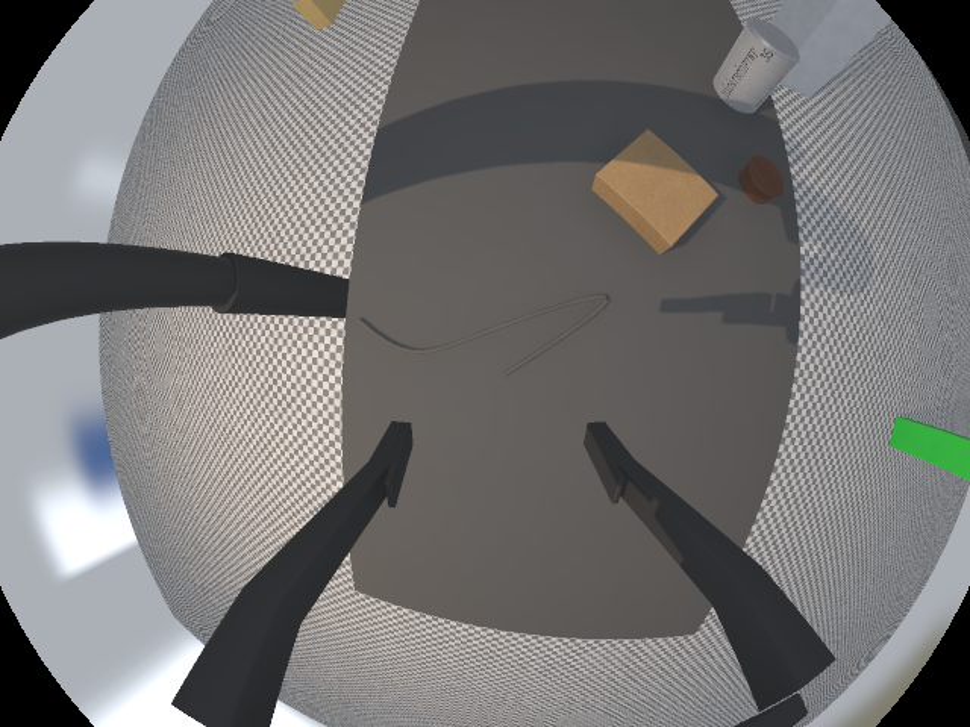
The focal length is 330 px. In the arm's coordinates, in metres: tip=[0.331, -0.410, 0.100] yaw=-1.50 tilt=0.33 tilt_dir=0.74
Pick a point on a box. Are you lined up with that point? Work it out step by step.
Box: pixel (653, 190)
Where the gripper would land: (527, 374)
Offset right in the picture ≈ 0.116 m
Offset up in the picture ≈ 0.174 m
Picture right, in the arm's axes = (cos(yaw), sin(yaw)) = (cos(-1.50), sin(-1.50)) = (0.071, -0.997)
Picture up, in the arm's axes = (-sin(yaw), cos(yaw)) = (0.997, 0.071)
Move = offset right · picture right + offset up · picture up = 0.116 · (0.071, -0.997) + 0.174 · (0.997, 0.071) = (0.182, -0.103) m
New position = tip + move = (0.331, -0.410) + (0.182, -0.103) = (0.513, -0.513) m
Length of the move = √(0.182² + (-0.103)²) = 0.209 m
Lined up (within 0.02 m)? 0.209 ≥ 0.02, so no
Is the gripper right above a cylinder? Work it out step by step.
Cylinder: pixel (761, 180)
Where the gripper would land: (527, 374)
Offset right in the picture ≈ 0.253 m
Offset up in the picture ≈ 0.214 m
Picture right, in the arm's axes = (cos(yaw), sin(yaw)) = (cos(-1.50), sin(-1.50)) = (0.071, -0.997)
Picture up, in the arm's axes = (-sin(yaw), cos(yaw)) = (0.997, 0.071)
Move = offset right · picture right + offset up · picture up = 0.253 · (0.071, -0.997) + 0.214 · (0.997, 0.071) = (0.231, -0.237) m
New position = tip + move = (0.331, -0.410) + (0.231, -0.237) = (0.562, -0.647) m
Length of the move = √(0.231² + (-0.237)²) = 0.331 m
Lined up (within 0.02 m)? 0.331 ≥ 0.02, so no
